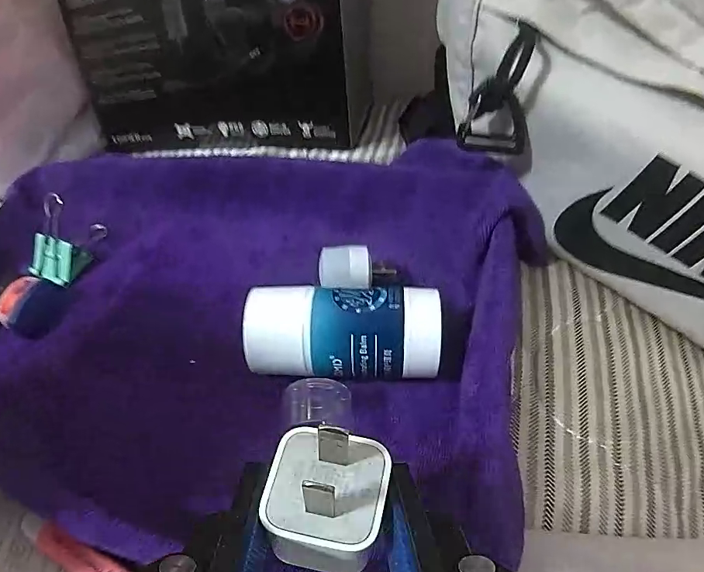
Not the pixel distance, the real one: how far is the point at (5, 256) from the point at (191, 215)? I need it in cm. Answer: 13.9 cm
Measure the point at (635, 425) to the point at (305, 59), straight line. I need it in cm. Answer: 27.8 cm
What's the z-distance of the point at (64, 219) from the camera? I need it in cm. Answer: 28.9 cm
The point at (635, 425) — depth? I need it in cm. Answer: 17.8 cm
